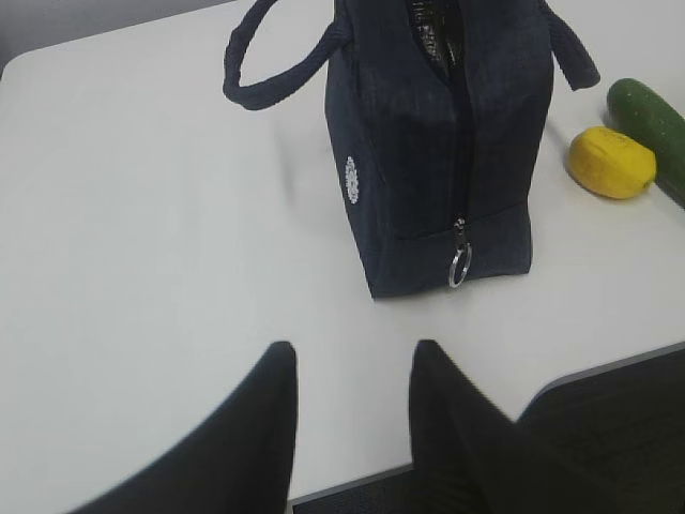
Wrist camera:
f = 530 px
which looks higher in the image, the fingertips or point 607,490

The fingertips.

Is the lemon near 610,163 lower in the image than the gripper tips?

No.

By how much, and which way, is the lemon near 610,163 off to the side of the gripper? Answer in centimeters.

21.9cm to the right.

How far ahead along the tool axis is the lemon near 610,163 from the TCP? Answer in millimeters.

338mm.

